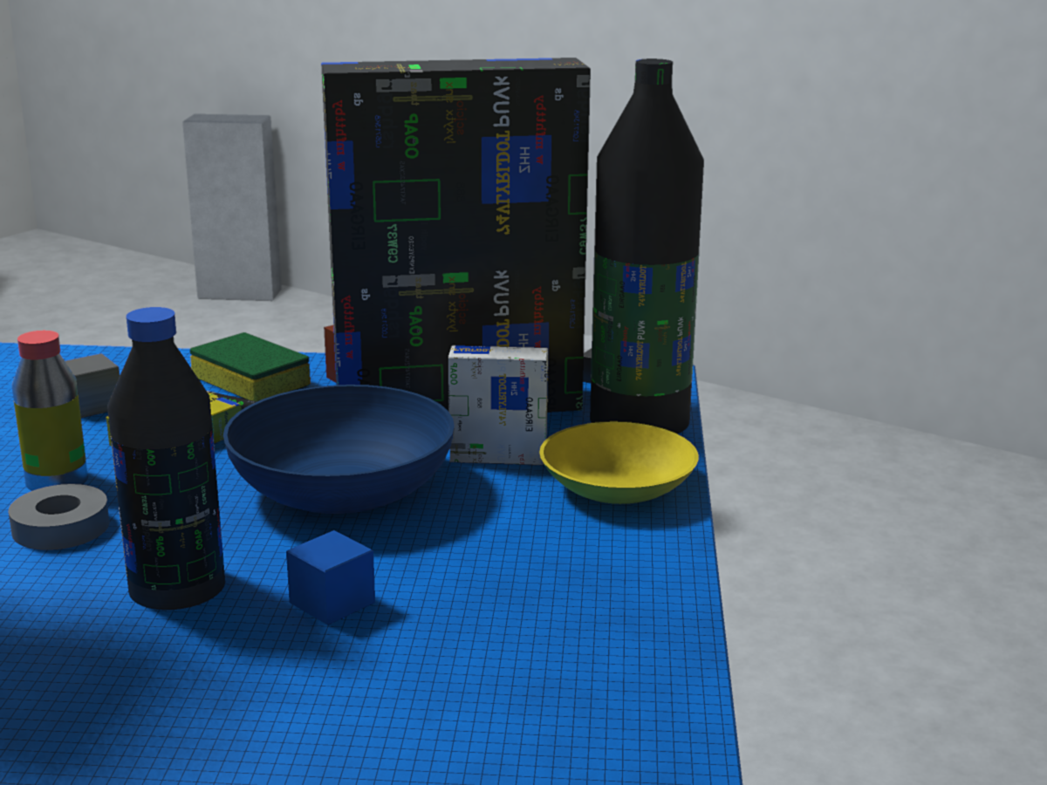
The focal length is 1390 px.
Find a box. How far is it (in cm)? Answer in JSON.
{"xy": [498, 404], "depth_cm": 112.2}
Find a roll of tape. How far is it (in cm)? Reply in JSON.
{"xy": [58, 516], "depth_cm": 100.9}
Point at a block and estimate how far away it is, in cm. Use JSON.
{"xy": [94, 382], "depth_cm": 122.2}
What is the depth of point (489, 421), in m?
1.128
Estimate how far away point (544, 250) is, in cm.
118.6
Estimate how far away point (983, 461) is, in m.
3.228
